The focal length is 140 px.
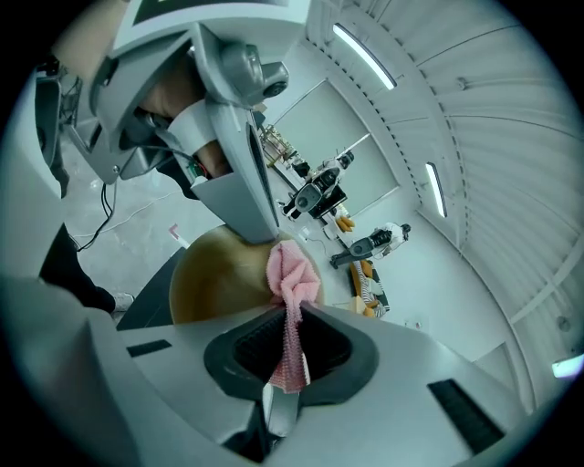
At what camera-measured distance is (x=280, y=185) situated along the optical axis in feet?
10.714

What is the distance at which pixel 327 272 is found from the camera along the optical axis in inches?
101.49

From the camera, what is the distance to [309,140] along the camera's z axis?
3052mm

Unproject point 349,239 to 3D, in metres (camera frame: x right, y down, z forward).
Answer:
(1.802, 0.156, 4.417)

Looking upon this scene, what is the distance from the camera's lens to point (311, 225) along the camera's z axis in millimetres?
3284

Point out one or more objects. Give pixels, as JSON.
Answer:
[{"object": "pink cloth", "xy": [292, 272]}, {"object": "bowl", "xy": [218, 277]}]

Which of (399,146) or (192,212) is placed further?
(399,146)

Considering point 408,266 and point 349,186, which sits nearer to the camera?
point 408,266

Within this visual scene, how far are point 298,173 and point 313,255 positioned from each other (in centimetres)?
236.4

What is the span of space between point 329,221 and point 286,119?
2.979m

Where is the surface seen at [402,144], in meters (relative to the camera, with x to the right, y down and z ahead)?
(2.493, -2.090, 2.354)

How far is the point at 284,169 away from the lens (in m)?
3.523

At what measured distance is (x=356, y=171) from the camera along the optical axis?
10.893ft

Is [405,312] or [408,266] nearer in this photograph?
[405,312]

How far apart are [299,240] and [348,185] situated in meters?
2.334

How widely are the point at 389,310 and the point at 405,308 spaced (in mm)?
369

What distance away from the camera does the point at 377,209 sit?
3.749m

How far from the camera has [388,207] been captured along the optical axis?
11.987ft
